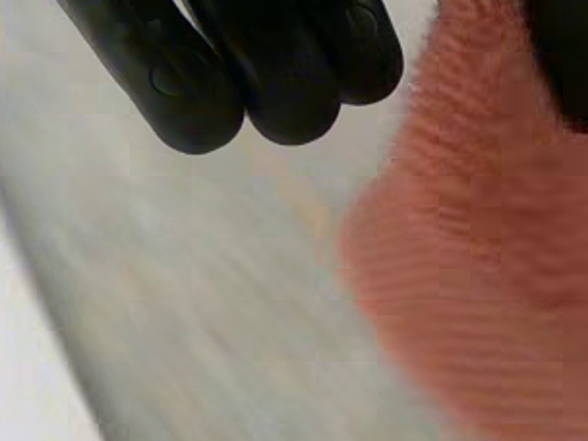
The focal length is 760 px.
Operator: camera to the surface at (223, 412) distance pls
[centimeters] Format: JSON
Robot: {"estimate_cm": 54.5}
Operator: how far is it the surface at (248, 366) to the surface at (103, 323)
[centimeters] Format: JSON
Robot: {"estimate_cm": 10.8}
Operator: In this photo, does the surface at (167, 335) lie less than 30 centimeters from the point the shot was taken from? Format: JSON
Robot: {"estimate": false}
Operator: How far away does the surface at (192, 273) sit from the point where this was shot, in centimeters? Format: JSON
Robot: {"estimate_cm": 56.7}
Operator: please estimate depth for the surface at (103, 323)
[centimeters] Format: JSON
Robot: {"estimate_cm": 56.5}
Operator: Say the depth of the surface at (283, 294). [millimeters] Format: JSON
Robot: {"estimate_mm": 551}
